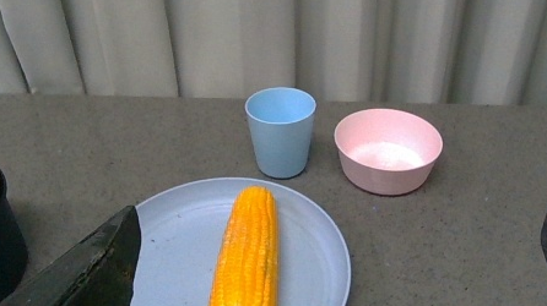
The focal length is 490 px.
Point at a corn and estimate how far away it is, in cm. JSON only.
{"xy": [243, 299], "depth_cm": 35.8}
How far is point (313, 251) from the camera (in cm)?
45.1
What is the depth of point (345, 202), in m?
0.523
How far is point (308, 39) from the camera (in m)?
0.692
